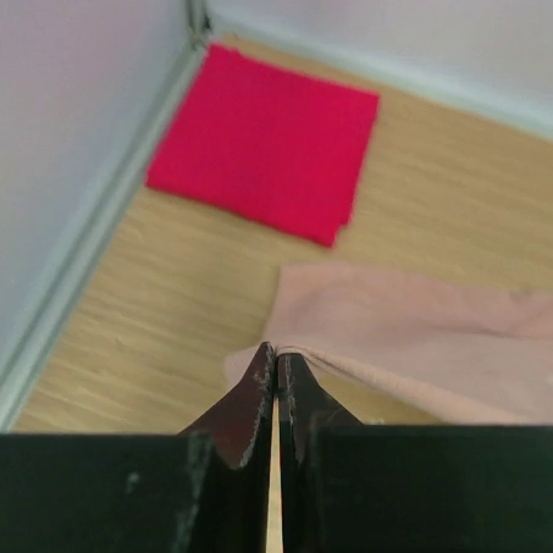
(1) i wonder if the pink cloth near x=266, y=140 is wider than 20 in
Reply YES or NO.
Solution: NO.
